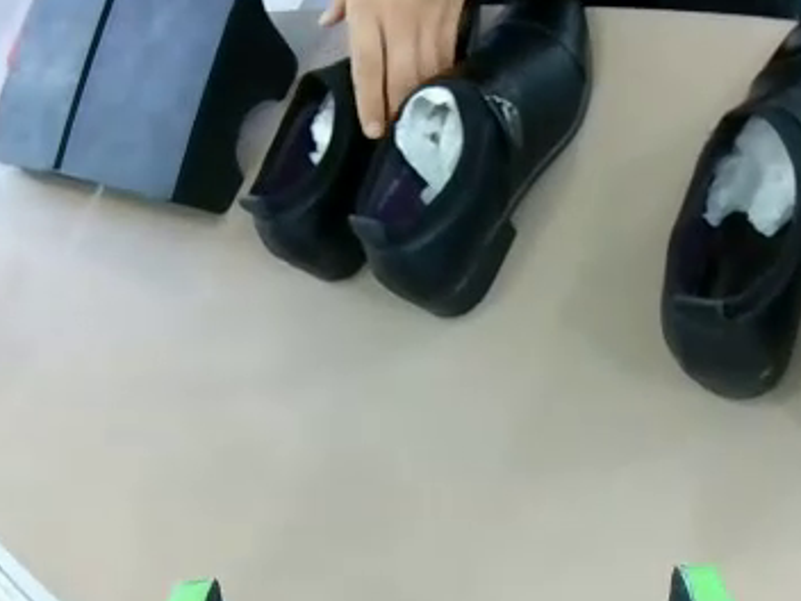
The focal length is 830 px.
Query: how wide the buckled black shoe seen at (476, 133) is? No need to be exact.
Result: Somewhere near 10 cm.
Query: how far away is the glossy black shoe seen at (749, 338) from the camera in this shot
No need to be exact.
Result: 37 cm from the camera.
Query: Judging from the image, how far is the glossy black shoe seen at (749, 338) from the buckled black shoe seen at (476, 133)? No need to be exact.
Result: Close to 21 cm.
